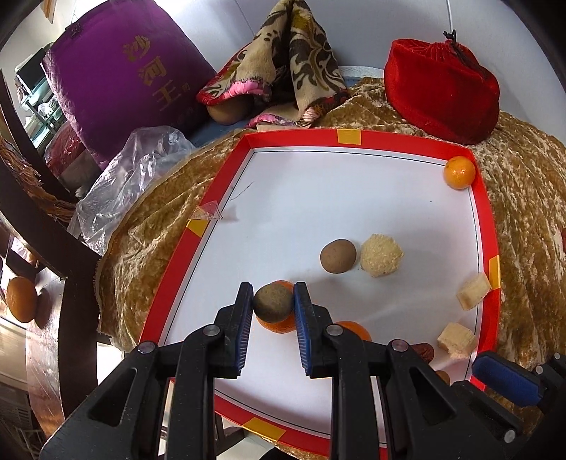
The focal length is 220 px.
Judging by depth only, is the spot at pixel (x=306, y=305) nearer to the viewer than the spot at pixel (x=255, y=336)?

yes

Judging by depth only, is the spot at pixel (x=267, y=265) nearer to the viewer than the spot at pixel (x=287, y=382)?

no

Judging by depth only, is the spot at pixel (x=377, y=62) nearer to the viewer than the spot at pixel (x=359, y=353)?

no

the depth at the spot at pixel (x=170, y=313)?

17.7 centimetres

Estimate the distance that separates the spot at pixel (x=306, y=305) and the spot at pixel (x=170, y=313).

14.4 centimetres

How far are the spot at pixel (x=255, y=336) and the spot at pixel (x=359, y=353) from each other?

10.5 centimetres

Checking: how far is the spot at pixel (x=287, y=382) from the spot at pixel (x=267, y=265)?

9.4 centimetres

